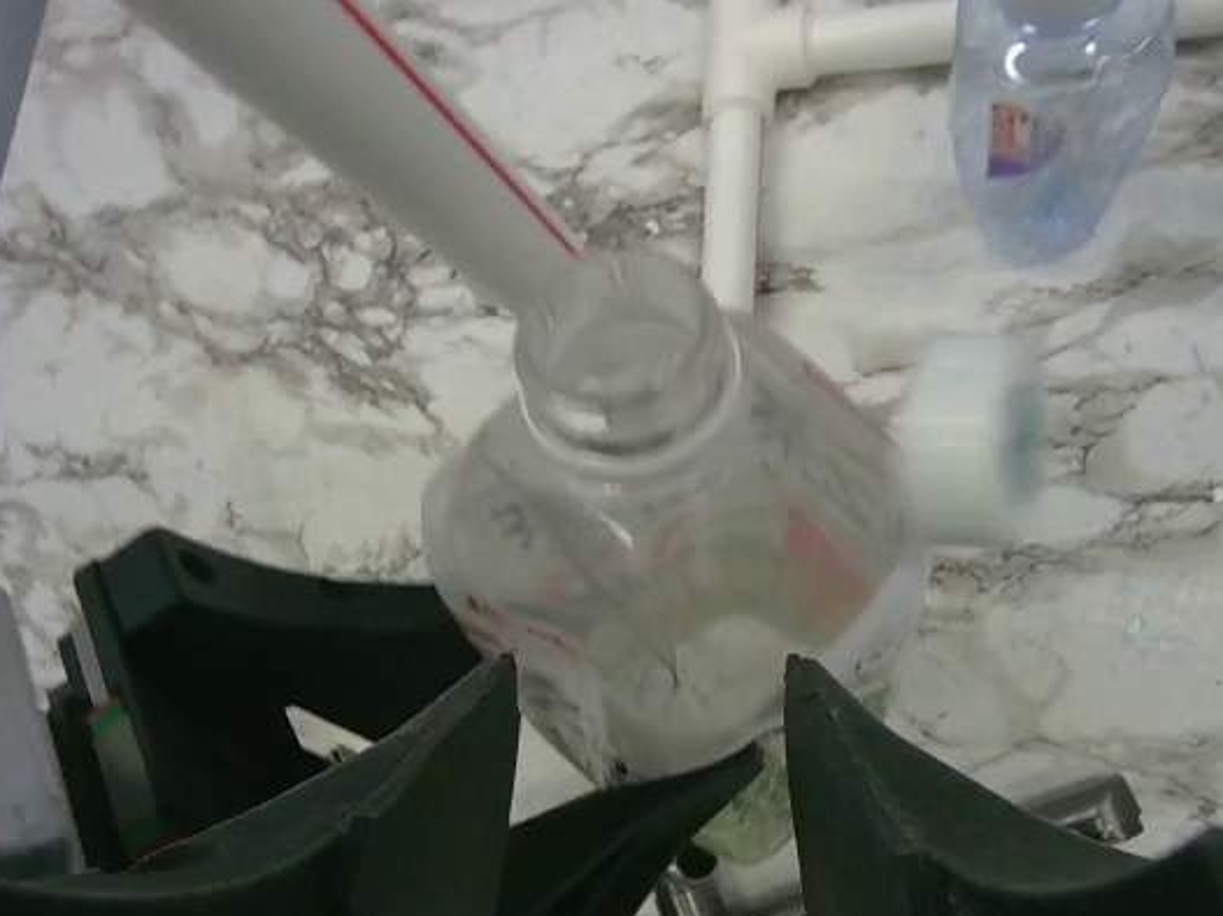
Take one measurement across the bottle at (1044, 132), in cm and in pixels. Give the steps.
Physical span ≈ 6.6 cm
Edge pixels: (952, 132), (1149, 132)
Span in the image = 1149 - 952 = 197 px
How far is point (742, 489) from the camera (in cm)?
13.9
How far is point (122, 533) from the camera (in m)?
0.53
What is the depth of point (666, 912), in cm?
38.6
